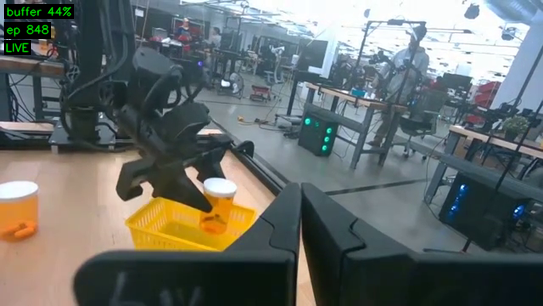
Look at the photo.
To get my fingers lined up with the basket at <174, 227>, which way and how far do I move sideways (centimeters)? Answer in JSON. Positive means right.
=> {"right_cm": -16.5}
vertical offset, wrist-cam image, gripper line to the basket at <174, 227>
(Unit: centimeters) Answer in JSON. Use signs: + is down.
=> {"down_cm": 21.1}
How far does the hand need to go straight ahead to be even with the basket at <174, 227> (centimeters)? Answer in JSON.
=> {"result_cm": 27.2}
